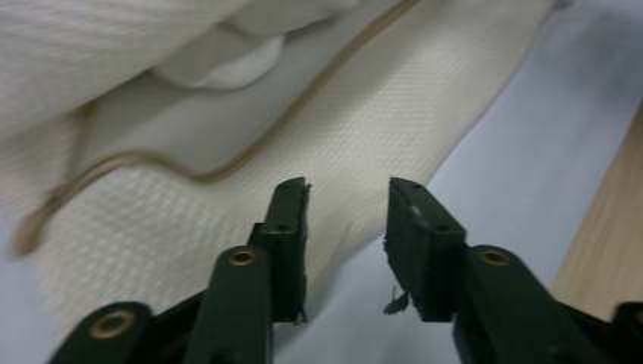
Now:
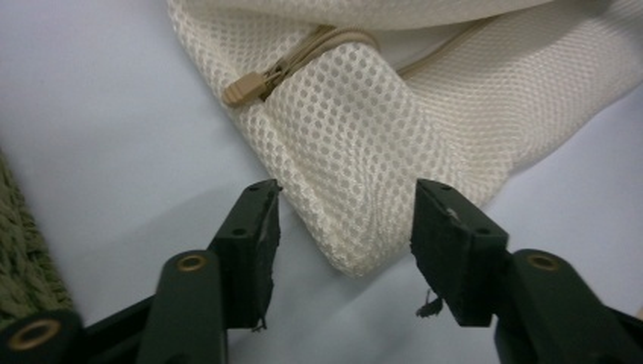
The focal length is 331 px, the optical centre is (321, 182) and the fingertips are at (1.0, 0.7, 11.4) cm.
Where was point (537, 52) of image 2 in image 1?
[375, 94]
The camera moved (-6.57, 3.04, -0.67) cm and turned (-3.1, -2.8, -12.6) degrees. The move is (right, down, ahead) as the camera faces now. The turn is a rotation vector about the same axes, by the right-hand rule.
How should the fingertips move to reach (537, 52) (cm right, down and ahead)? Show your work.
Same point in image 1: (375, 94)
Lens distortion: small
Corrected for the turn = (375, 94) rotated by (3.1, 2.8, 12.6) degrees = (413, 90)
Parallax in x = 413 − 537 = -124 px
Pixels from centre = 413 − 321 = 92 px
Depth = (focal length × move right − pixels from centre × move ahead) ÷ parallax = (331 × (-6.57) − 92 × (-0.67)) ÷ (-124) = (-2174.67 − (-61.64)) ÷ (-124) = -2113.03 ÷ (-124) = 17.0 cm
Right of the camera ≈ 11.2 cm
Down from the camera ≈ -6.8 cm
From the fingertips = (right, down, depth) − fingertips = (11.2, -6.8, 17.0) − (1.0, 0.7, 11.4) = (10.2, -7.5, 5.6) cm
Would closing now pinch that exact spot? no
